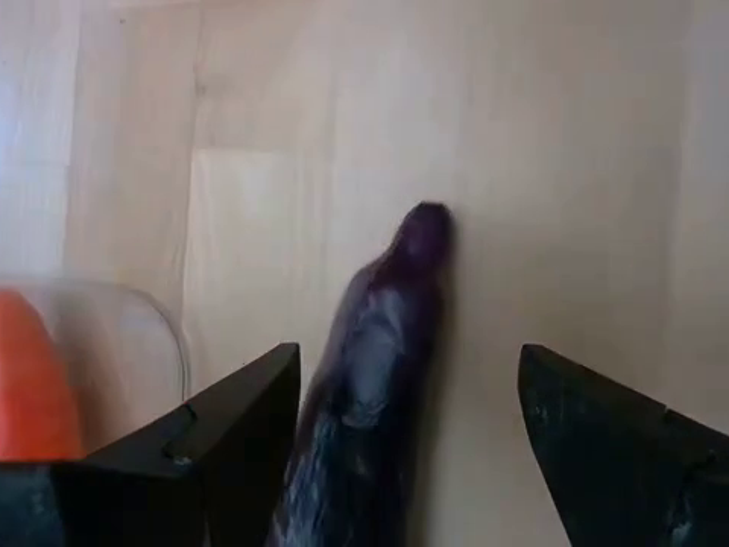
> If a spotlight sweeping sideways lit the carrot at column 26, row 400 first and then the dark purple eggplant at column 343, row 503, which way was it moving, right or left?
right
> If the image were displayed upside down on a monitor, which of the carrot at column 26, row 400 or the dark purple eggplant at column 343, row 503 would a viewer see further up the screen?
the dark purple eggplant
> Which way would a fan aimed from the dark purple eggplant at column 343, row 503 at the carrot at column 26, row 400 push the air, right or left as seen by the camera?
left
